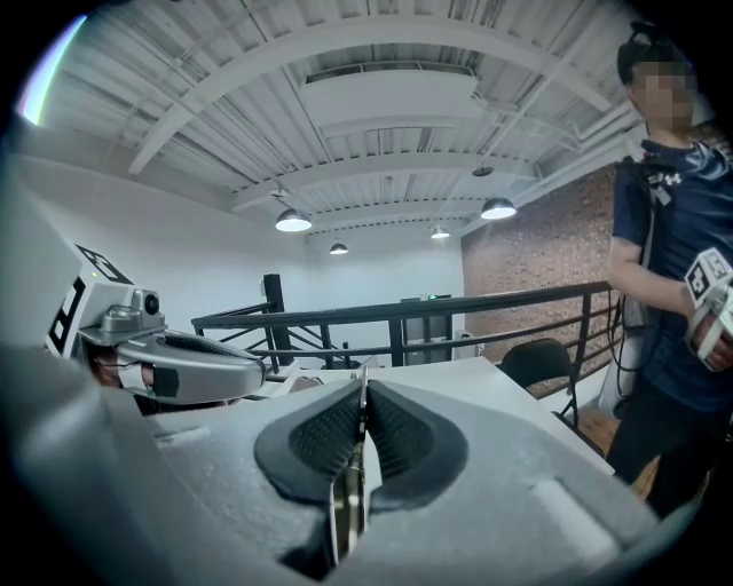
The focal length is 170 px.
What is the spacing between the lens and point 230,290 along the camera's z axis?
8.712 ft

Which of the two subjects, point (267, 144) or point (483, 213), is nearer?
point (267, 144)

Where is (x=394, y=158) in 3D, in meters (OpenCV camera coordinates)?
(0.407, -2.062, 2.242)

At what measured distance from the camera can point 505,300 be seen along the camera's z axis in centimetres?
76.5

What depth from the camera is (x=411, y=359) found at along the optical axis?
5407 millimetres

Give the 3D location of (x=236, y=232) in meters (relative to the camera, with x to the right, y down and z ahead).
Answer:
(-2.527, -1.169, 2.778)

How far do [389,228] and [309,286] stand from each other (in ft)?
10.82

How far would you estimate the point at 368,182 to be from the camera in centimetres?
304.6

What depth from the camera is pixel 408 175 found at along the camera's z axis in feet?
9.41

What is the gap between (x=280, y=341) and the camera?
2.06 meters

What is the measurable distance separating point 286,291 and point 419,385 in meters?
4.50

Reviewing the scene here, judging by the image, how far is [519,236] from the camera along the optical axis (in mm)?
2970

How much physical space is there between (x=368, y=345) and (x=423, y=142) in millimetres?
5089

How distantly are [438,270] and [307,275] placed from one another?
14.380 feet

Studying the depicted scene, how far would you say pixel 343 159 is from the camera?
2.29 metres

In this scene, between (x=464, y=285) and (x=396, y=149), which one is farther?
(x=464, y=285)

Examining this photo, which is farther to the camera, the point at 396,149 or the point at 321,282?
the point at 321,282

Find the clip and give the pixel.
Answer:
(347,504)
